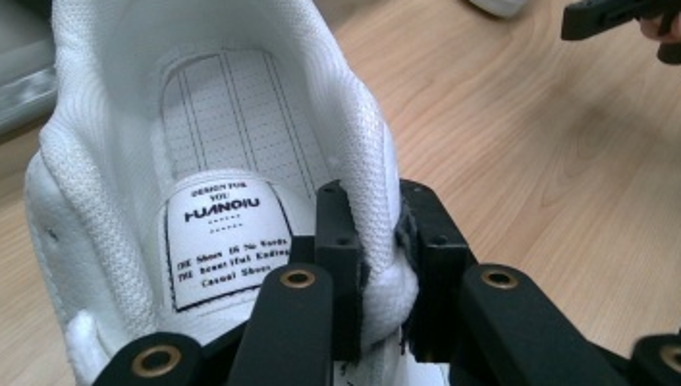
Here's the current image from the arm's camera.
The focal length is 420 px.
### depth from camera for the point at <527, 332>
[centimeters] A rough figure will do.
6 centimeters

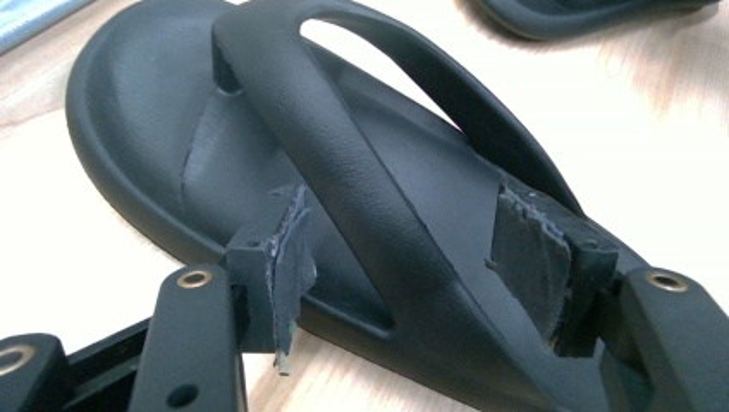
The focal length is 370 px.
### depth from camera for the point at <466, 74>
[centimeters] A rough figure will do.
15 centimeters

